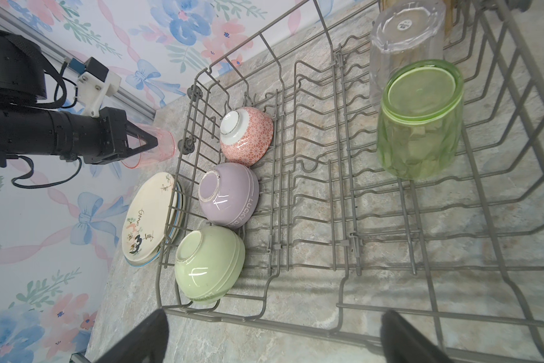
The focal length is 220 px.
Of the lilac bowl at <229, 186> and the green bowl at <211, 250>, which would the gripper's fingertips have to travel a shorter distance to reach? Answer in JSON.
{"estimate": "green bowl"}
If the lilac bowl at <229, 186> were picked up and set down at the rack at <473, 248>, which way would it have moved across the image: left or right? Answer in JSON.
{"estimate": "right"}
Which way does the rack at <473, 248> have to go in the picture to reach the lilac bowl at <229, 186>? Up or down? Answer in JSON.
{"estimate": "up"}
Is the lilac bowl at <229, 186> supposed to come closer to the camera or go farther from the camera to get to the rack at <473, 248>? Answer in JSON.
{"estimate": "closer"}
